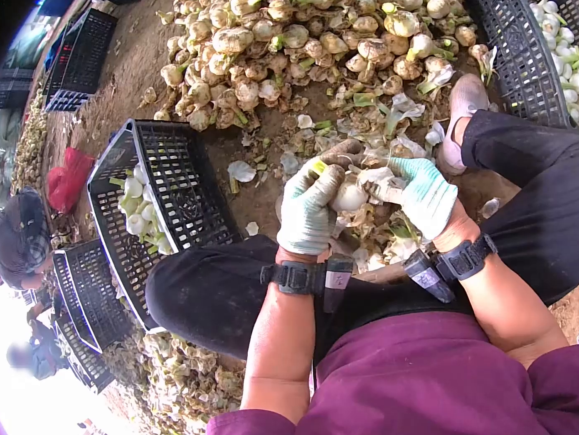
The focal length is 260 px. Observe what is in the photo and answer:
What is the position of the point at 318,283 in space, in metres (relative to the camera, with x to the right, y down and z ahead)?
(0.033, 0.078, 0.297)

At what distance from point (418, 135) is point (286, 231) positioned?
406 mm

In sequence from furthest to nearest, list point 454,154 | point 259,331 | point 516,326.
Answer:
point 454,154
point 259,331
point 516,326

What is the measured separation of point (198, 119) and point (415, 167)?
525 mm

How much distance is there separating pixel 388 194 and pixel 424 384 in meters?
0.188

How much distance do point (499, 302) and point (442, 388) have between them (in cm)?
11.4

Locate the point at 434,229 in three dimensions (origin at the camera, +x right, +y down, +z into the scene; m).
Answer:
(0.146, 0.011, 0.230)

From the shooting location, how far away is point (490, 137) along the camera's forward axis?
317 millimetres

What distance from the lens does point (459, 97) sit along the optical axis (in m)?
0.407

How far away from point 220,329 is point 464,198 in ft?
1.859

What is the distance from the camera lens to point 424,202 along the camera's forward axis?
8.76 inches

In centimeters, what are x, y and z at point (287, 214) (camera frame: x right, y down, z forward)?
(-0.2, -0.3, 28.3)

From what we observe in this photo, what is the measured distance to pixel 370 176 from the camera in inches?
9.87

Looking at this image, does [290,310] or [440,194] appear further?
[290,310]

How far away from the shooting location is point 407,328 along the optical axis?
0.236 metres

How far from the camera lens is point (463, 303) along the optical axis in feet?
0.761

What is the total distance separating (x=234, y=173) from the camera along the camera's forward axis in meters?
0.642

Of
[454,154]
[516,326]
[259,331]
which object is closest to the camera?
[516,326]

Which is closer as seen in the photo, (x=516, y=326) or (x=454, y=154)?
(x=516, y=326)

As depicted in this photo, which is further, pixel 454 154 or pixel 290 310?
pixel 454 154

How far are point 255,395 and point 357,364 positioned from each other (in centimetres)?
11.9

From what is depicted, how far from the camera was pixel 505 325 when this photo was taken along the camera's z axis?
6.86 inches

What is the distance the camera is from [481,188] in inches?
18.59
